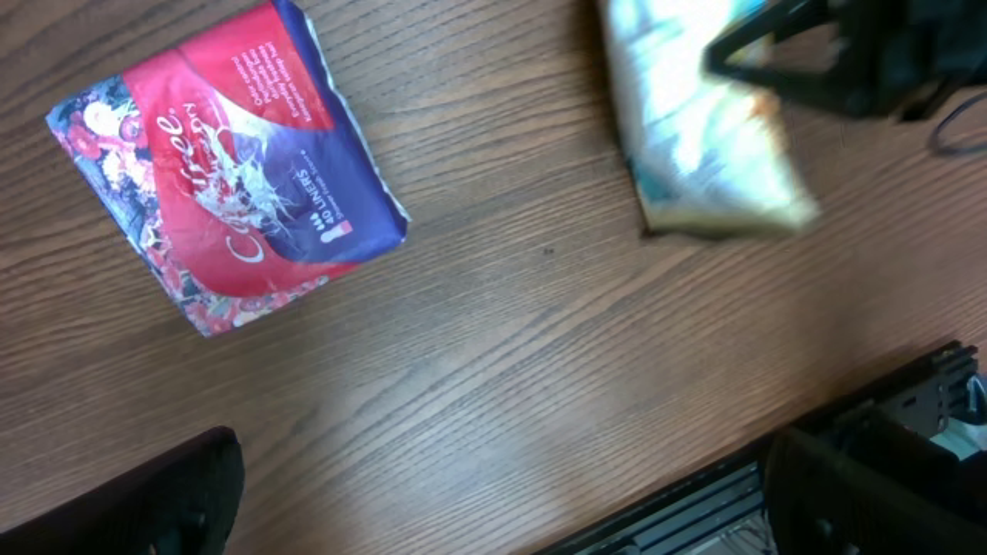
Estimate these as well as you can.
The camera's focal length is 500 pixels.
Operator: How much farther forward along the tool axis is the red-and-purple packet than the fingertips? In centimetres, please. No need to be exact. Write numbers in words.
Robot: sixteen centimetres
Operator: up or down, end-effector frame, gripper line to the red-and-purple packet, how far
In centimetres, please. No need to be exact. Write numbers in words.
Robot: up three centimetres
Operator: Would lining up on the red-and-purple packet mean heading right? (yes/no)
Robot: no
